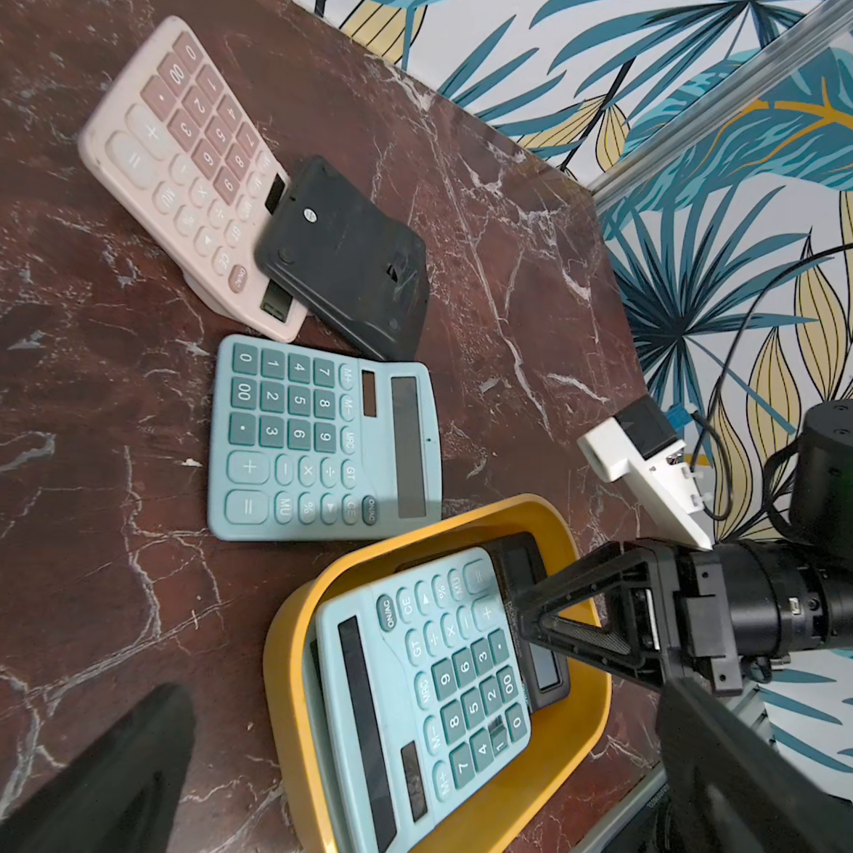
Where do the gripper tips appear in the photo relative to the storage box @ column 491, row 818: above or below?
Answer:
above
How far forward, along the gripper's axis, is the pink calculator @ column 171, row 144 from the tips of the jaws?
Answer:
0.242 m
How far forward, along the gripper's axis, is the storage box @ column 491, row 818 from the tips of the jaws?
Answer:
0.092 m
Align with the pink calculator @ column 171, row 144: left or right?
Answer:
left
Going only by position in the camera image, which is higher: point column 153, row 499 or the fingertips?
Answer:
point column 153, row 499
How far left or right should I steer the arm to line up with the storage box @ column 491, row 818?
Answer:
right: 0.038 m
